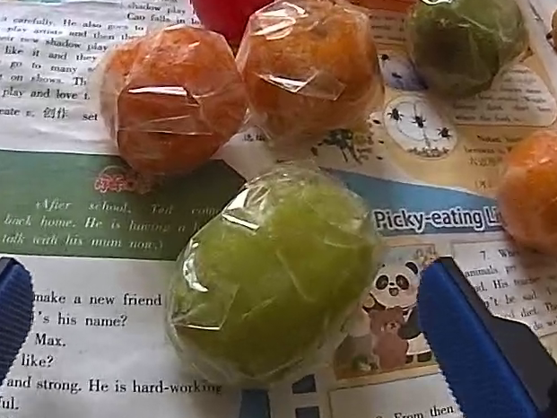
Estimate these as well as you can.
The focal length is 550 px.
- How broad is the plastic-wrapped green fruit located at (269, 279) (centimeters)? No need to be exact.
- 4 centimeters.
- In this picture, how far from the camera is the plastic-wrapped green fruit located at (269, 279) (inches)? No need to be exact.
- 4 inches.
